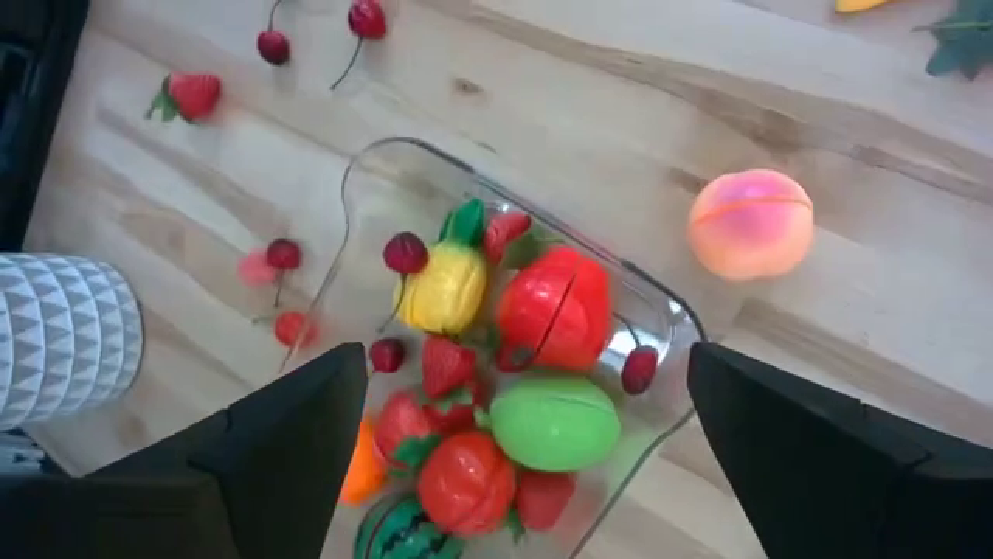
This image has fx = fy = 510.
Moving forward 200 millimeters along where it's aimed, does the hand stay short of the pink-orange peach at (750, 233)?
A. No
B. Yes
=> A
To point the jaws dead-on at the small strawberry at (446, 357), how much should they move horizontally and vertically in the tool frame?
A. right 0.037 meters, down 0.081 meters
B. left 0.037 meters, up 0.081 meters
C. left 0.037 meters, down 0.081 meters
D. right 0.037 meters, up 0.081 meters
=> C
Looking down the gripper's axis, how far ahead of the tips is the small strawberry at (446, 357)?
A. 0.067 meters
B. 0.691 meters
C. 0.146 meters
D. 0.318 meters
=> C
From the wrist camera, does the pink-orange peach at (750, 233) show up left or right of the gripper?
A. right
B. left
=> A
